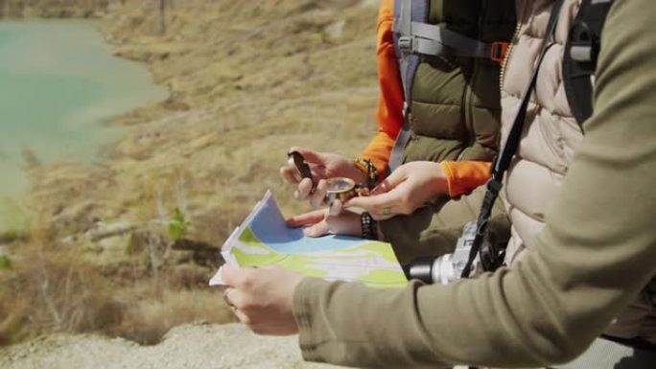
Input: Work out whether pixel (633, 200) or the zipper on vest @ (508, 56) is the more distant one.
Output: zipper on vest @ (508, 56)
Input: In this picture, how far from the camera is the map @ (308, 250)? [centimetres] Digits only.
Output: 153
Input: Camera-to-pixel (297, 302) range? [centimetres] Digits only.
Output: 123
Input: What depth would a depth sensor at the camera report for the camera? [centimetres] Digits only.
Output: 142
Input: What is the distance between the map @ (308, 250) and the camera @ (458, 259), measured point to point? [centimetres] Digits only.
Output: 22
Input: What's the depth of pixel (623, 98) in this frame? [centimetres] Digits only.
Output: 104
